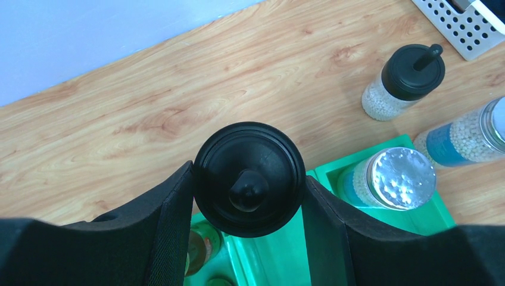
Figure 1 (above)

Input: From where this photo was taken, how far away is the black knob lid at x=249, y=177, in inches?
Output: 4.6 inches
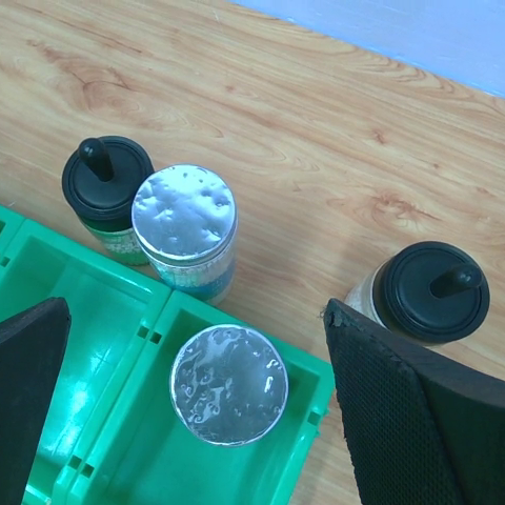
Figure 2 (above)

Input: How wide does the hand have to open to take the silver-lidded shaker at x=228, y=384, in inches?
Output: 2.2 inches
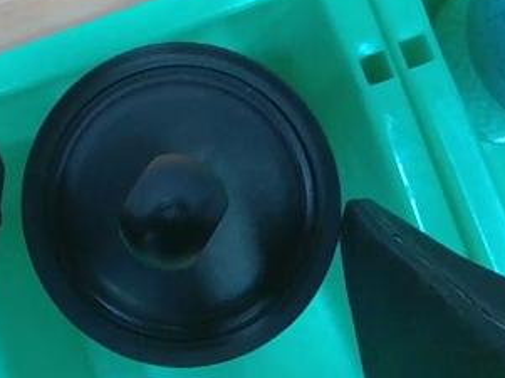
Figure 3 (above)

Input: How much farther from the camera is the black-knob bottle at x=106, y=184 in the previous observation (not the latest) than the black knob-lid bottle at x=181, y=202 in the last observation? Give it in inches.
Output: 7.1 inches
